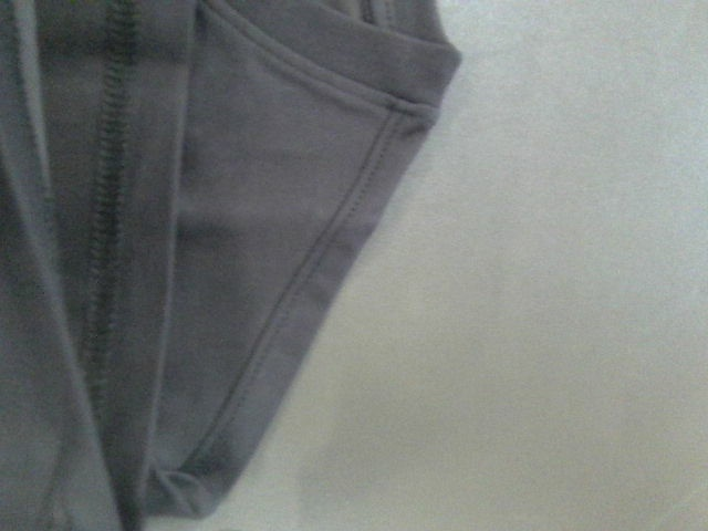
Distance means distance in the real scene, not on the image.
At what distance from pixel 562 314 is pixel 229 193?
12.4 centimetres

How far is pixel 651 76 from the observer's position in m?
0.188

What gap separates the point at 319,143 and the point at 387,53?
1.39 inches

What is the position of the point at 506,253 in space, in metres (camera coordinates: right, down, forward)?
(0.052, -0.003, 0.177)

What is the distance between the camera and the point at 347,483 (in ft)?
0.549

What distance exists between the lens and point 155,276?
0.145 metres

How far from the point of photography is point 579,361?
0.189m

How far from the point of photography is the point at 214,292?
15.0 cm

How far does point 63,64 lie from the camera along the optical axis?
0.139 m

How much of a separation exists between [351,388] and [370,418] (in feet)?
0.041

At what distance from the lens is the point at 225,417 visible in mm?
152

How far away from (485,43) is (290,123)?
0.072 m

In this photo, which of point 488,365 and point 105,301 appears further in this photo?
point 488,365

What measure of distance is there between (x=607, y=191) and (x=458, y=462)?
4.38 inches

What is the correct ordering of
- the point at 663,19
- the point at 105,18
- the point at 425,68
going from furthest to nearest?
the point at 663,19 → the point at 425,68 → the point at 105,18

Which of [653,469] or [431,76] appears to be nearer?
[431,76]

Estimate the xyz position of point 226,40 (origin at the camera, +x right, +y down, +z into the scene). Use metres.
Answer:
(-0.037, -0.064, 0.146)

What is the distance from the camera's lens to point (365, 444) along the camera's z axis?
0.551ft

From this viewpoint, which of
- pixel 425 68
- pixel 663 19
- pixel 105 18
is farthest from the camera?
pixel 663 19

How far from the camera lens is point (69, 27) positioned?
0.451ft

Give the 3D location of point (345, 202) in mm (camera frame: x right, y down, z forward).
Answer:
(-3, -19, 158)

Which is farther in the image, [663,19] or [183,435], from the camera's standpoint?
[663,19]

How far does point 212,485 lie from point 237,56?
127 mm
